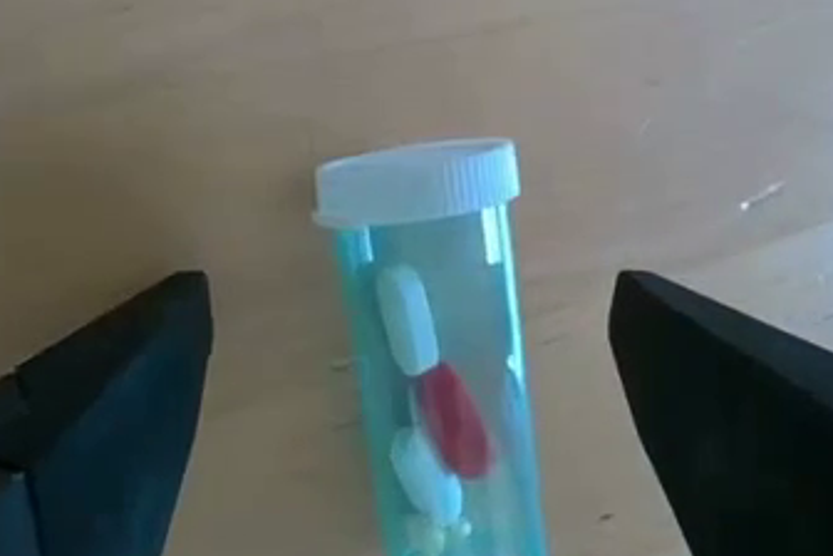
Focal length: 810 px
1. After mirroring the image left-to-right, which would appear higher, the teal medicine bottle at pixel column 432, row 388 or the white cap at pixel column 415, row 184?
the white cap
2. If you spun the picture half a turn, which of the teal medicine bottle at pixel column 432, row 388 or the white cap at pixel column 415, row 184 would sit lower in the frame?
the white cap
